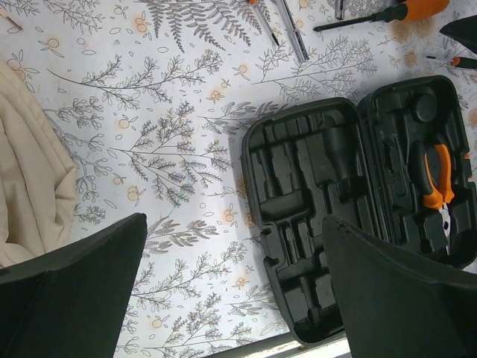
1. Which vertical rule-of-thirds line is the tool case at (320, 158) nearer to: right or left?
Right.
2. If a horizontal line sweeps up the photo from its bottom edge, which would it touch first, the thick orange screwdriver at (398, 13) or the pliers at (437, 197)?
The pliers.
